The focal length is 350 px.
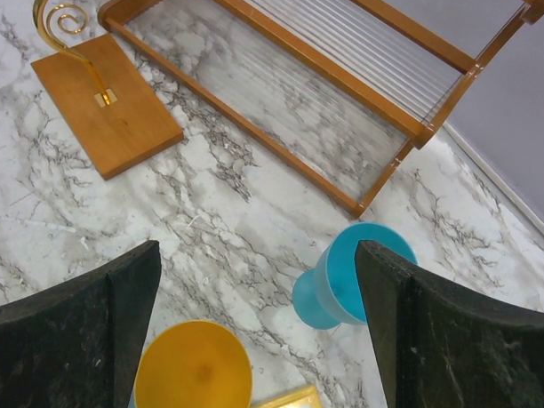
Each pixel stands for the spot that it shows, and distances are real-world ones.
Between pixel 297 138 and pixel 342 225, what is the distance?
0.480 ft

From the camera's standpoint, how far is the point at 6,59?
0.511 metres

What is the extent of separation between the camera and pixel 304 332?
41.8cm

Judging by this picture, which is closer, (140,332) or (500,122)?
(140,332)

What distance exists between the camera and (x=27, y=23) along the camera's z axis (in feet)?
1.773

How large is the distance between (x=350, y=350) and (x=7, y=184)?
0.474 meters

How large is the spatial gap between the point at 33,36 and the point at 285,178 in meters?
0.445

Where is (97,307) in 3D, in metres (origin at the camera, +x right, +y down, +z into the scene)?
(-0.047, 0.028, 0.094)

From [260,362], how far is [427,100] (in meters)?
0.386

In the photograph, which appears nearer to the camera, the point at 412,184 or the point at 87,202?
the point at 87,202

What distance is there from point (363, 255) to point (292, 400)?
0.307m

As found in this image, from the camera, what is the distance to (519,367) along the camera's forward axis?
0.181 feet

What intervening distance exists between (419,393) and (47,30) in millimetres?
455

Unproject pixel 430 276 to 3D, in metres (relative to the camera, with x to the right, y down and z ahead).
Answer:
(0.046, 0.021, 0.100)

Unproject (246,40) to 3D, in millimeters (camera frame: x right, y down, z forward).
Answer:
(-42, -273, 581)

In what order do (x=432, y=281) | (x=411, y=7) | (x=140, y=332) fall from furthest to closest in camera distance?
(x=411, y=7)
(x=140, y=332)
(x=432, y=281)

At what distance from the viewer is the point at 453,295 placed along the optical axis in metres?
0.085

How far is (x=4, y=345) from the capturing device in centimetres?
6.1

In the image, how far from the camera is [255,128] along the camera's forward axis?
489mm

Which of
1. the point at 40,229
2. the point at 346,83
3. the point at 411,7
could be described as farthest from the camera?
the point at 411,7

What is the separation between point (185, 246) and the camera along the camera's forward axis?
440 millimetres

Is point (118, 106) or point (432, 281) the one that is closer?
point (432, 281)

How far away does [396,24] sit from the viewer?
1.351 ft
